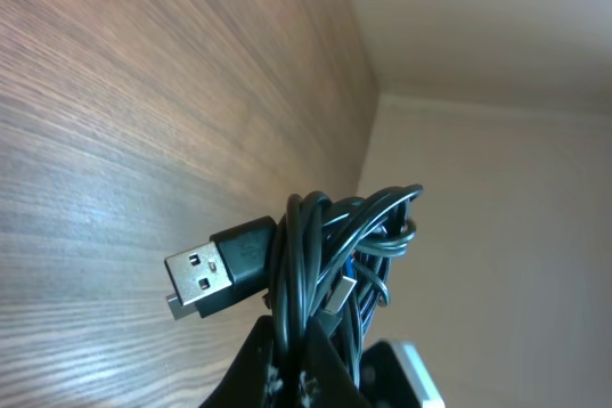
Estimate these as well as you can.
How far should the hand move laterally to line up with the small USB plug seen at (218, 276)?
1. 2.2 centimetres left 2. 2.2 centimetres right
1. 2.2 centimetres left
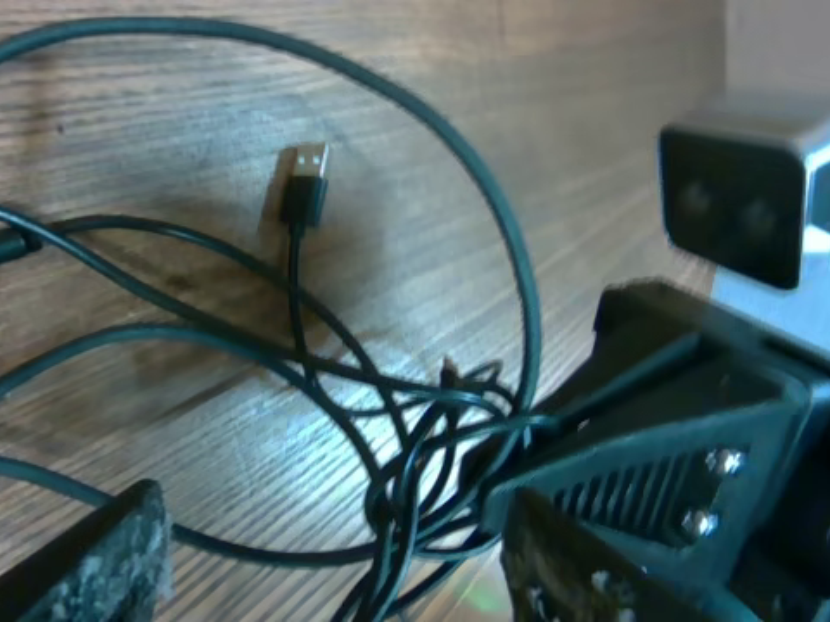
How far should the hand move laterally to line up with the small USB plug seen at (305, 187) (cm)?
1.3 centimetres left.
